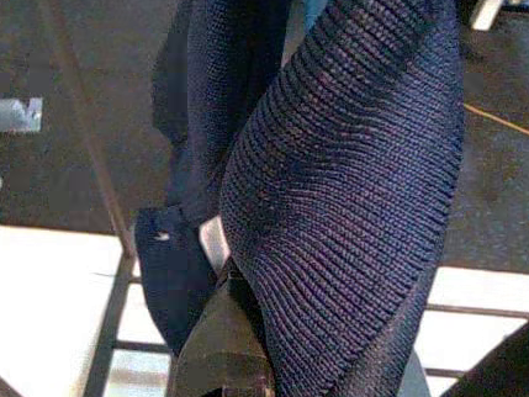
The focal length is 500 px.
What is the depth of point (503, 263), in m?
0.987
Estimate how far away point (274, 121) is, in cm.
6.6
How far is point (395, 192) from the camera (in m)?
0.062
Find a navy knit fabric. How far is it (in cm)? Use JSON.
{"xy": [338, 184], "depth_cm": 6.3}
